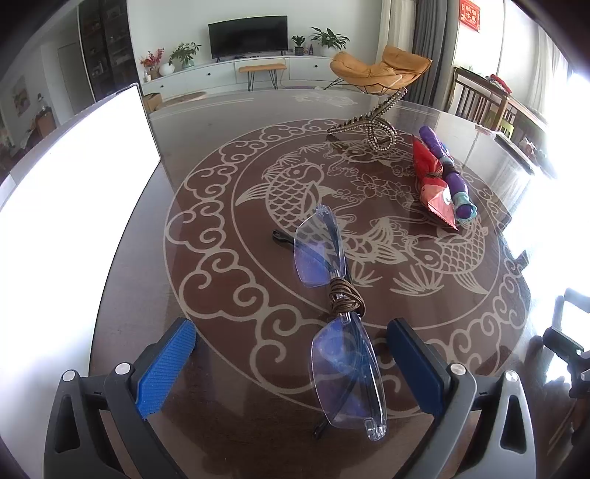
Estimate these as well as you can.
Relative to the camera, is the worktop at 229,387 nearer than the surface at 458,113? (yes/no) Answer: yes
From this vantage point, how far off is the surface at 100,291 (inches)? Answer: 4.9 inches
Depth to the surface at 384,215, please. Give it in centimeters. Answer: 16.6 centimeters
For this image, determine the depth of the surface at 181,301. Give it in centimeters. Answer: 12.6 centimeters
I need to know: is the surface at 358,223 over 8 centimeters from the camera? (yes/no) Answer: yes
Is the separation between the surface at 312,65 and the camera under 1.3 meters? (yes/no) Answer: no
